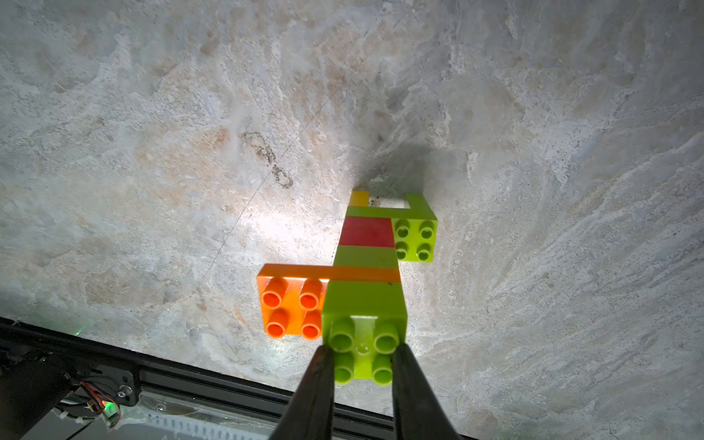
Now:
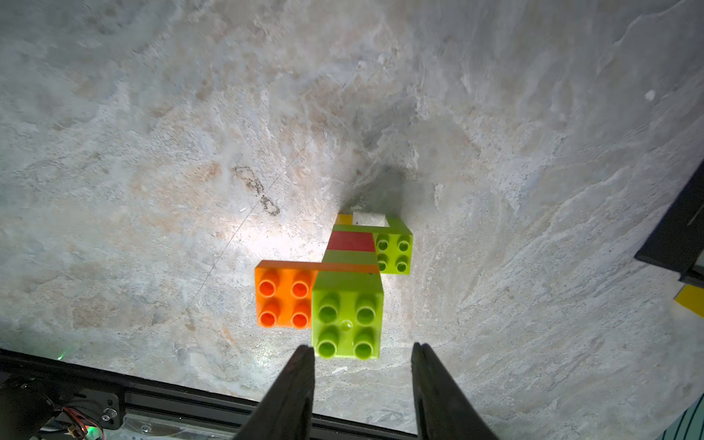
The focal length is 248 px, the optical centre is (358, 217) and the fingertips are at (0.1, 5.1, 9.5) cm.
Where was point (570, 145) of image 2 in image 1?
[636, 103]
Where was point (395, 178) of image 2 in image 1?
[422, 145]
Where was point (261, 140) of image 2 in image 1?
[272, 101]
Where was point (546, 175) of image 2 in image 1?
[604, 141]
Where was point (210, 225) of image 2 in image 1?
[219, 198]
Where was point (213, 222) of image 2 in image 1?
[222, 195]
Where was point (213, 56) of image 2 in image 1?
[218, 2]
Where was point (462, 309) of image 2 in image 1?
[493, 297]
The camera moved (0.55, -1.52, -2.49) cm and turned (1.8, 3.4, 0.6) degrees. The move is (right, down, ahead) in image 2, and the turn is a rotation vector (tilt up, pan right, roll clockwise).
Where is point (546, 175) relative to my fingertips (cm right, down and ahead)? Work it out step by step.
In image 1: (604, 141)
Lens distortion: small
With the camera's turn undone = (604, 141) rotated by (-1.8, -3.4, -0.6) degrees = (574, 151)
Parallax in x = 574 - 546 = 28 px
Pixels from centre = 574 - 358 = 216 px
Depth = (focal length * move right - pixels from centre * move ahead) / parallax = (248 * 0.55 - 216 * (-2.49)) / 28 = (136.4 - (-537.84)) / 28 = 674.24 / 28 = 24.1 cm
Right of the camera: about 18.3 cm
Down from the camera: about -3.8 cm
From the fingertips = (right, down, depth) - fingertips = (18.3, -3.8, 24.1) - (0.1, 5.1, 9.5) = (18.2, -8.9, 14.6) cm
Between the fingers? no
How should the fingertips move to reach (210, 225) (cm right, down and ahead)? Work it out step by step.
In image 1: (219, 198)
Lens distortion: small, but non-square pixels can throw off triangulation
Estimated depth: about 24.4 cm
Right of the camera: about -14.7 cm
Down from the camera: about 0.7 cm
From the fingertips = (right, down, depth) - fingertips = (-14.7, 0.7, 24.4) - (0.1, 5.1, 9.5) = (-14.8, -4.4, 14.9) cm
Between the fingers? no
